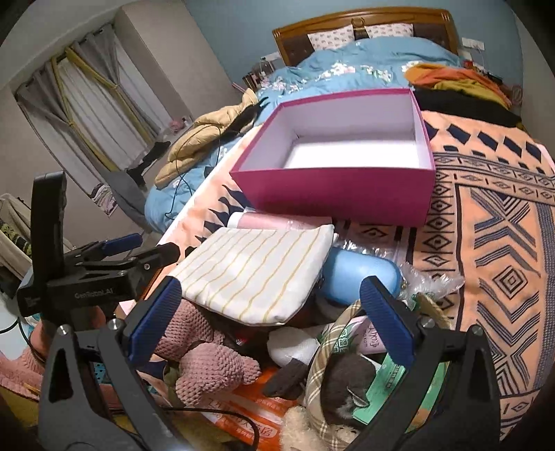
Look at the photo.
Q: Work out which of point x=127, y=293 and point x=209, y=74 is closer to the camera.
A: Point x=127, y=293.
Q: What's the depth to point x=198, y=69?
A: Roughly 2.063 m.
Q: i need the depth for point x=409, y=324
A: Roughly 0.064 m.
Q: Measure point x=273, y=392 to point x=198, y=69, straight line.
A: Roughly 2.890 m.
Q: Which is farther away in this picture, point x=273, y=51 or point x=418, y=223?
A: Point x=273, y=51.
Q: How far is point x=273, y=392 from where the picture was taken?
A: Roughly 0.123 m.
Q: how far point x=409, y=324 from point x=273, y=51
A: Roughly 2.634 m.
